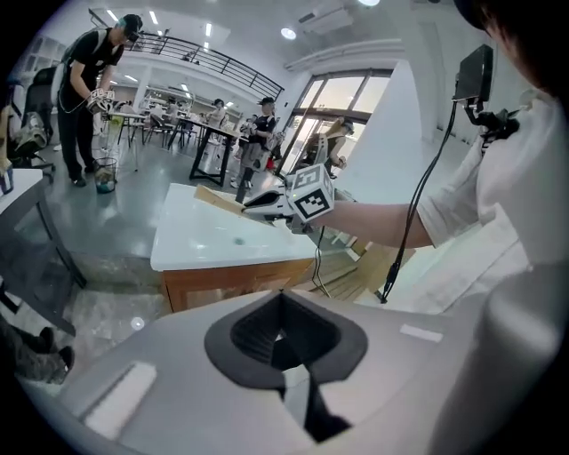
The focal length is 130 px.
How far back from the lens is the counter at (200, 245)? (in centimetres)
approximately 32.0 cm
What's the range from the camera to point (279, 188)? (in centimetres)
approximately 30.1 cm
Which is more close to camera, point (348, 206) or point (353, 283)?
point (348, 206)
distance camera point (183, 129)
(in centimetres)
approximately 246.6 cm
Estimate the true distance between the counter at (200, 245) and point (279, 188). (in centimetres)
approximately 25.2 cm
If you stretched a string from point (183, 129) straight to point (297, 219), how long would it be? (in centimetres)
approximately 415.2 cm
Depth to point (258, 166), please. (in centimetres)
approximately 200.9 cm
